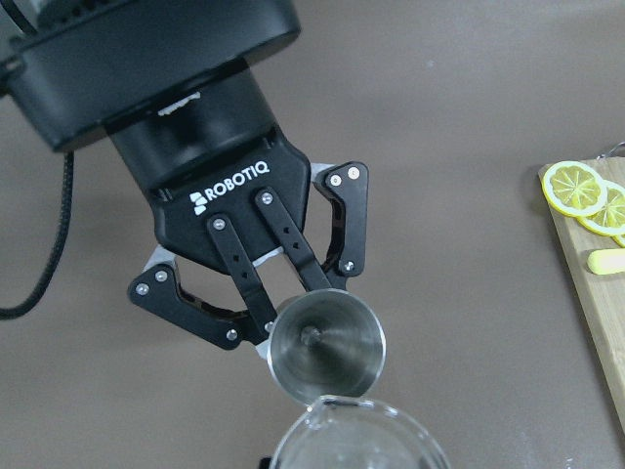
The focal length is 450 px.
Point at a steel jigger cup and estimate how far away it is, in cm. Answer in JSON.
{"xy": [326, 337], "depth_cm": 22.9}
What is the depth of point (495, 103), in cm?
48.6
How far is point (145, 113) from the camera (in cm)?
13.8
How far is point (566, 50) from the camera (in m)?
0.52
